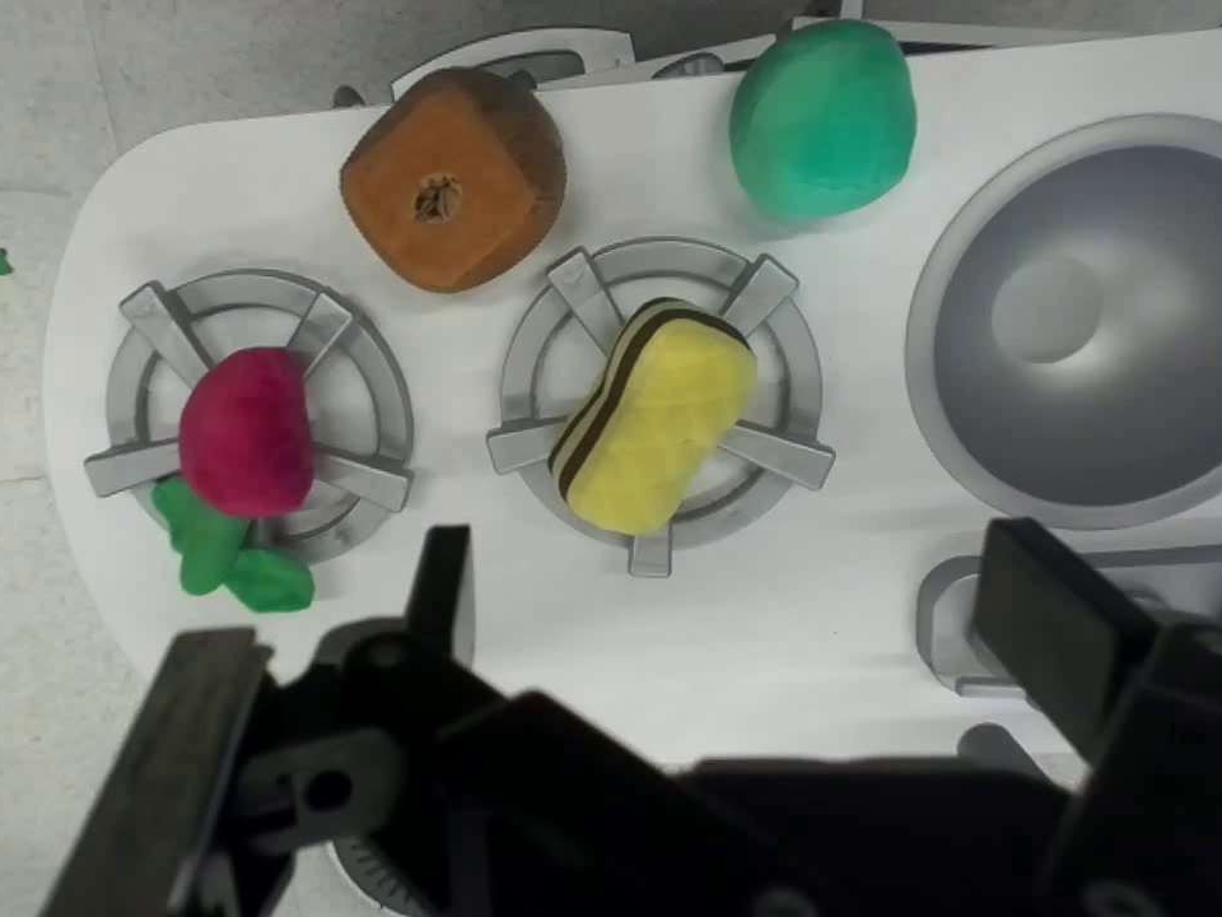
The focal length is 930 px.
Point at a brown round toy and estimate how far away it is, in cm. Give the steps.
Location: (457, 177)
Edge pixels: (371, 246), (546, 111)
Size in pixels = sqrt((546 - 371)^2 + (246 - 111)^2) = 221 px
Real size ≈ 8.5 cm
Distance = focal length * real size / size in pixels = 930 * 8.5 / 221 = 35.8 cm
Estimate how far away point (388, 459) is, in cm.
41.2
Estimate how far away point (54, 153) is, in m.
0.89
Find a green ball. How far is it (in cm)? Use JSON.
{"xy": [825, 122], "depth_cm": 32.1}
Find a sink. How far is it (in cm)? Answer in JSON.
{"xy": [1137, 432], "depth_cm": 39.4}
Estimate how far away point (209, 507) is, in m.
0.40
